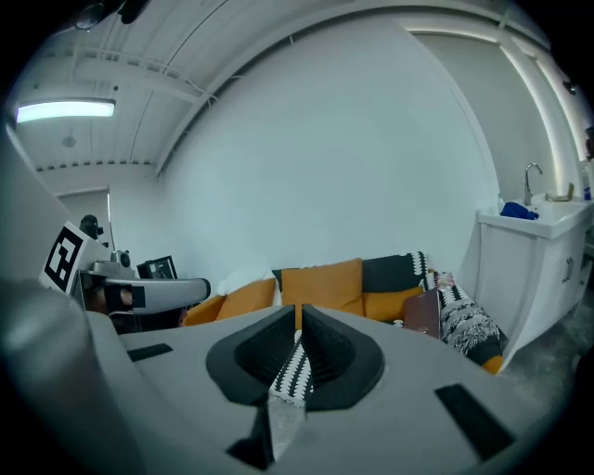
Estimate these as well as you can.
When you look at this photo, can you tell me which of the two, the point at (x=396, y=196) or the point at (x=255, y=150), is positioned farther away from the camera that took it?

The point at (x=255, y=150)

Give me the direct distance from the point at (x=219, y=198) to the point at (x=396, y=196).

1.508 m

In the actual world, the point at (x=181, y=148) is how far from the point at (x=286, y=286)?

2.571 m

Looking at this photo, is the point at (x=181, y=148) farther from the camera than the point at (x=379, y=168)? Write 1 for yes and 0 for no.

1

